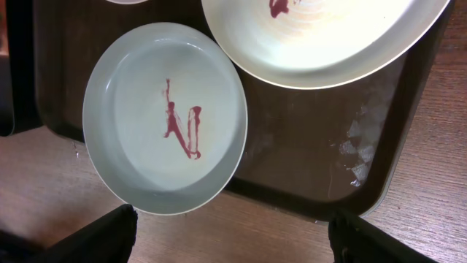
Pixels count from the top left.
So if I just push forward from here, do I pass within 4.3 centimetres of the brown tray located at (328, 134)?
no

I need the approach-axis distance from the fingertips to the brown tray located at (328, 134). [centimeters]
12 centimetres

